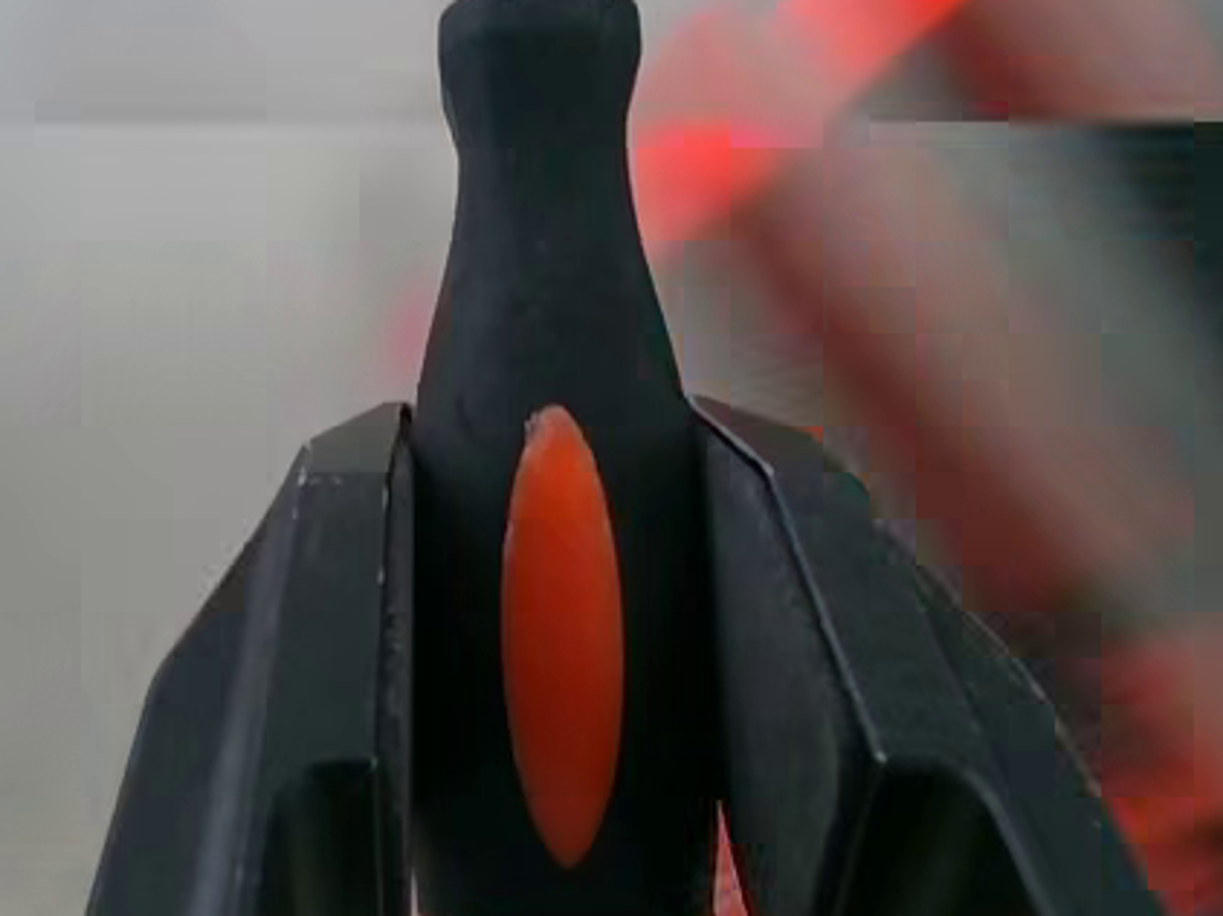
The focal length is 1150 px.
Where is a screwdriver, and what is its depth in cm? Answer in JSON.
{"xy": [523, 552], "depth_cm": 7.7}
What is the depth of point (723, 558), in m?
0.08
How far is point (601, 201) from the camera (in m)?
0.09
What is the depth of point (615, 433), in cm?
7.9
